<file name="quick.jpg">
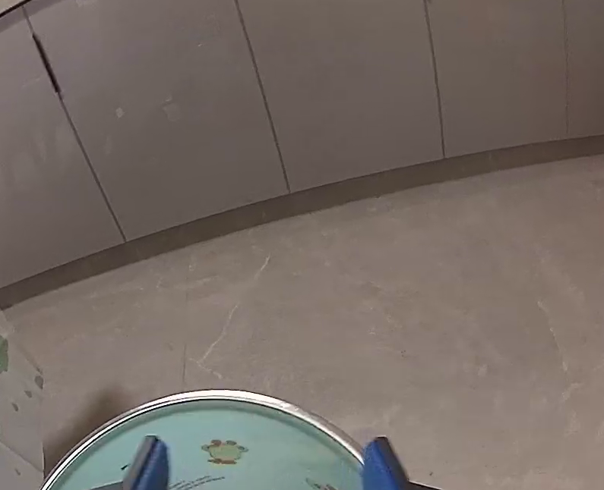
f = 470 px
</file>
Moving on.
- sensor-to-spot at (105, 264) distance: 45.7 inches
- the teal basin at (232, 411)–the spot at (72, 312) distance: 39.2 inches
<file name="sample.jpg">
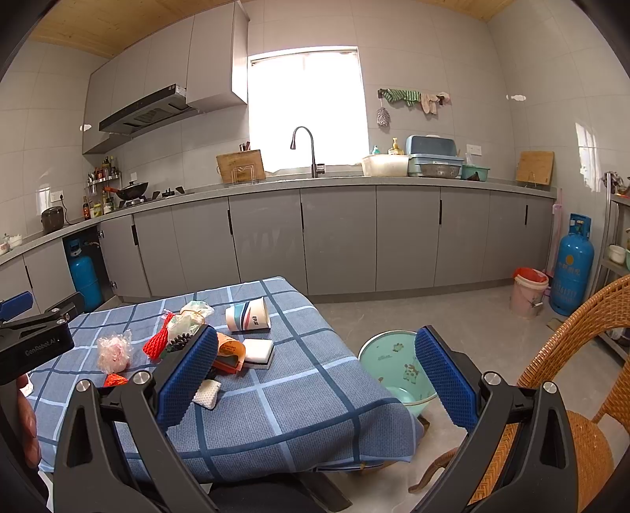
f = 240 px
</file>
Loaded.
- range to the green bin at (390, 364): 24.2 inches
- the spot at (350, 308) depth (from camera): 58.5 inches
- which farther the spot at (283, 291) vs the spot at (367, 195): the spot at (367, 195)
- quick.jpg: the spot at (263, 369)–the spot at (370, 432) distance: 9.3 inches
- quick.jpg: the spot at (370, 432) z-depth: 25.9 inches
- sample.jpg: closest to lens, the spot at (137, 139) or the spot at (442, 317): the spot at (442, 317)
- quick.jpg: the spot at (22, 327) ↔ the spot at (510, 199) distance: 51.6 inches
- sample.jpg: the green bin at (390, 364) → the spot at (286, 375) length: 14.7 inches
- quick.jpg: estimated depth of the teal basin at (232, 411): 9.3 inches
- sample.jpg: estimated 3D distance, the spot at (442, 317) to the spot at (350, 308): 22.5 inches
